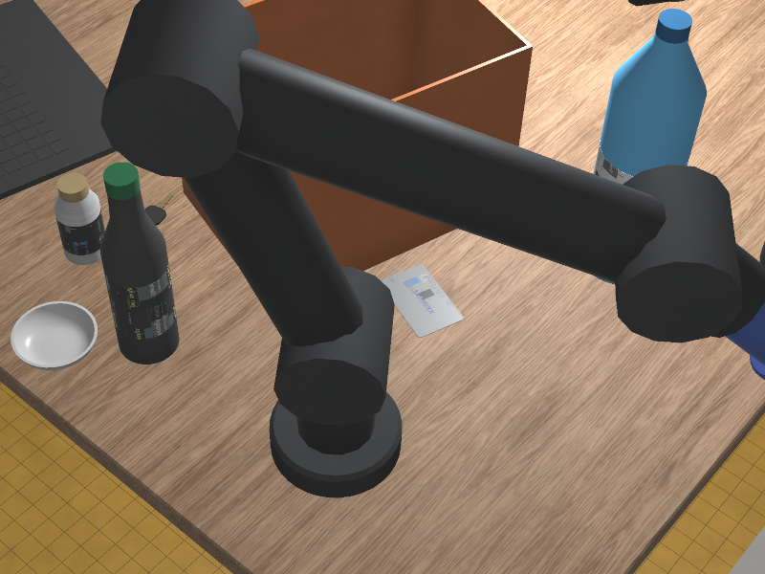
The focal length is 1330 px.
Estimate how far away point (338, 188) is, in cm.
127.8
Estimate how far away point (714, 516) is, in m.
2.233
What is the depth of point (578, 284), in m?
1.388
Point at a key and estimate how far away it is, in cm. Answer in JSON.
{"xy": [158, 210], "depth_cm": 143.8}
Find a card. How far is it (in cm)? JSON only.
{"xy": [422, 300], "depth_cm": 136.7}
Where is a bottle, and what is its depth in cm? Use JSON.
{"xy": [137, 272], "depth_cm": 120.3}
